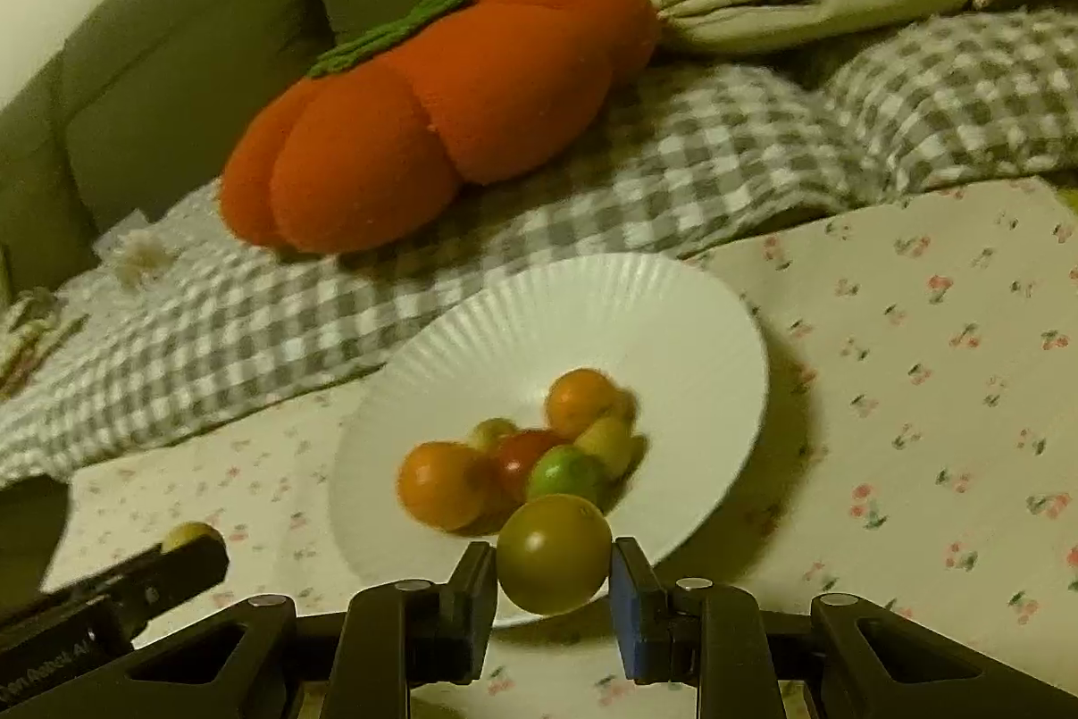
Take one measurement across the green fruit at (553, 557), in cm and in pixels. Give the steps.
Actual span ≈ 2.6 cm
Edges: (553, 495), (553, 614)
Span in the image = 614 − 495 = 119 px
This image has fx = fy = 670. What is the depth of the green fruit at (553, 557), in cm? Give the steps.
Distance = focal length × actual span ÷ span in the image = 670 × 2.6 ÷ 119 = 14.6 cm
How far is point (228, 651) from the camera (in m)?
0.078
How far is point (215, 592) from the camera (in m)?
0.355
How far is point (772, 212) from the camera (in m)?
0.337
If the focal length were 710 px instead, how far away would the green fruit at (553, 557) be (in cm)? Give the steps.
Distance = focal length × actual span ÷ span in the image = 710 × 2.6 ÷ 119 = 15.5 cm
